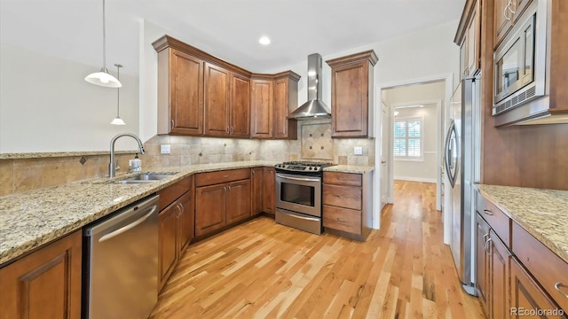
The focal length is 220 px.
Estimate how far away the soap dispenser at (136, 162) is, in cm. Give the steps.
Opposite edges: (135, 153), (135, 172)
True size ≈ 20.1 cm
Size in pixels = 172 - 153 = 19 px
Distance = focal length × true size / size in pixels = 220 × 20.1 / 19 = 232.7 cm
